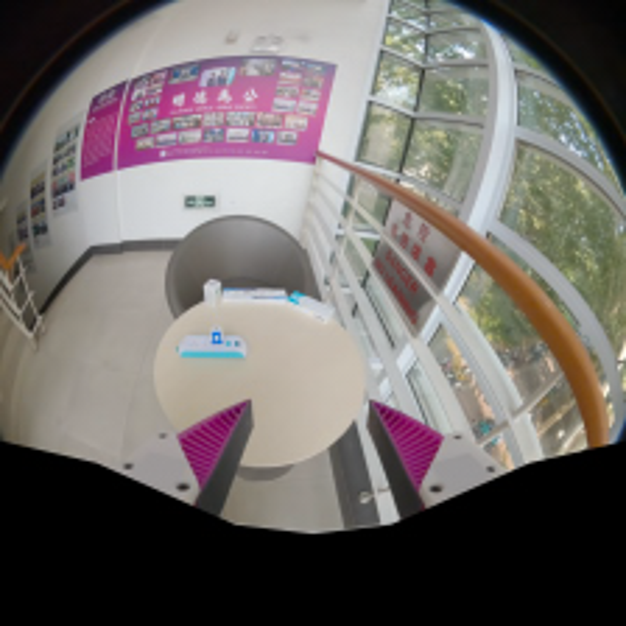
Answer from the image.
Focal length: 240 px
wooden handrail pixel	<510, 275>
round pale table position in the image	<280, 392>
